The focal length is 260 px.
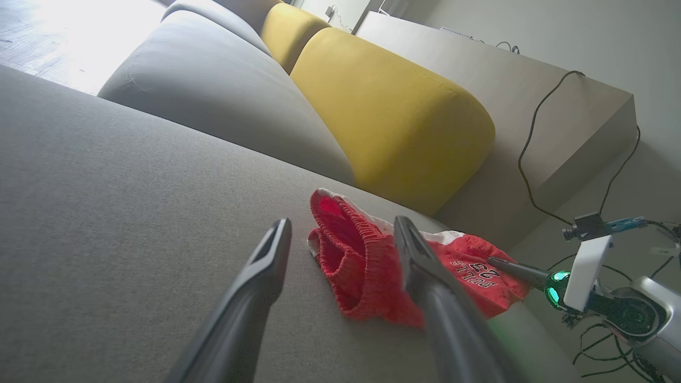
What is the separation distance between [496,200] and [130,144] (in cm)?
80.5

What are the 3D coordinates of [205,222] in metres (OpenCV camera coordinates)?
(-0.109, 0.032, 0.214)

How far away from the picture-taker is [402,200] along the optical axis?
746 millimetres

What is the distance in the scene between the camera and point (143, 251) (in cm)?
16.5

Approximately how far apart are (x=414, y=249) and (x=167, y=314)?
0.482ft

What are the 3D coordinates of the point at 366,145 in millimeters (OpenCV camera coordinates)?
(79, -106, 740)

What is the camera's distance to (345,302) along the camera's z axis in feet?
0.712

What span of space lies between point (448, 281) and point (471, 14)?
1622 mm

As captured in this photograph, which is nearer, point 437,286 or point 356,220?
point 437,286

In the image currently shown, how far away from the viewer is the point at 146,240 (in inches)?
6.78

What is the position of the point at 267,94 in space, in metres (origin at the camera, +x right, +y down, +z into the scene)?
(-0.187, -0.234, 0.691)

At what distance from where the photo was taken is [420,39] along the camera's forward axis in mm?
1168

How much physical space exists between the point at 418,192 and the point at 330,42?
80.2 cm

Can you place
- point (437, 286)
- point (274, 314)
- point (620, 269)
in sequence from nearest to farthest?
point (437, 286) < point (274, 314) < point (620, 269)

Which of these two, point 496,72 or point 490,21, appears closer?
point 496,72

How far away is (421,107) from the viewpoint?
65.1 centimetres

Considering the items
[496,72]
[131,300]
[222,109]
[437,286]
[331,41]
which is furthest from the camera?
[331,41]

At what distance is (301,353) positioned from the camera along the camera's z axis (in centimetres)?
17.3

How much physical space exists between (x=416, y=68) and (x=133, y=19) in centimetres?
190.4

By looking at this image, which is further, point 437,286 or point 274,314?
point 274,314

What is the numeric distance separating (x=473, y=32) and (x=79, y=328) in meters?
1.589

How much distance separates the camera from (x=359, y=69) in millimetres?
891

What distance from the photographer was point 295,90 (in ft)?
3.127
